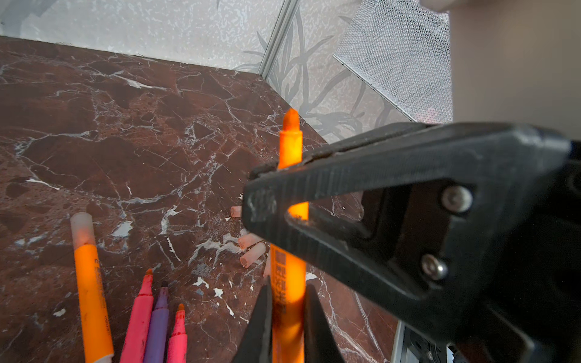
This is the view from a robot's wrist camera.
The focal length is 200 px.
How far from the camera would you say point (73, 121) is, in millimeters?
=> 278 millimeters
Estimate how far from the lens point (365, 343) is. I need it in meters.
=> 0.282 meters
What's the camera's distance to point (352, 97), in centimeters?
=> 65.8 centimeters
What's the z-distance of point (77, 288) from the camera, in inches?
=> 7.1 inches
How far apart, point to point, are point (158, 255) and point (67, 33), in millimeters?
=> 458 millimeters
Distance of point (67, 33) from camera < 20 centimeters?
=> No
